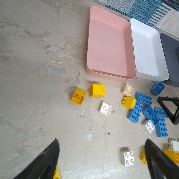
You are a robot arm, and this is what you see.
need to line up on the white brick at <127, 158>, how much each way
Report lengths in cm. Right by 7.4 centimetres and down by 21.3 centimetres.
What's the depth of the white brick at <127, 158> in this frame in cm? 28.6 centimetres.
